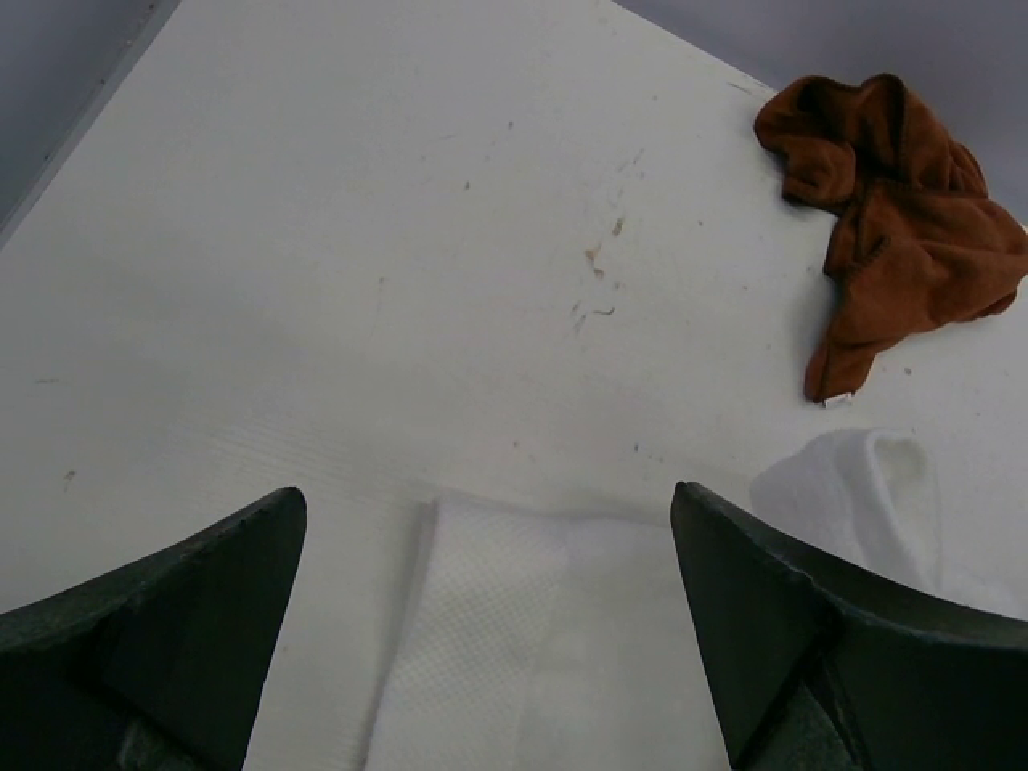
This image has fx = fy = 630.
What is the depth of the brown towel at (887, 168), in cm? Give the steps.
True size ≈ 19.2 cm
Endpoints: (871, 79), (919, 331)
Size in pixels = √((919 − 871)² + (331 − 79)²) = 257 px
Depth = focal length × true size ÷ size in pixels = 630 × 19.2 ÷ 257 = 47.1 cm
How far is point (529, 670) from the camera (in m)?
0.33
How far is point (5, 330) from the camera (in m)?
0.30
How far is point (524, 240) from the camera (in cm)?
40.8
